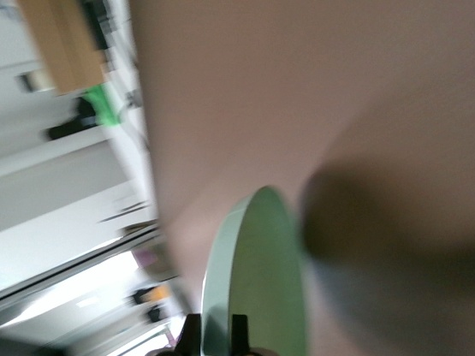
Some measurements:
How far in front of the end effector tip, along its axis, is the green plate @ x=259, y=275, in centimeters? Approximately 8.4 centimeters.
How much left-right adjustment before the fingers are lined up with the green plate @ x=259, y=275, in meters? 0.028 meters right.
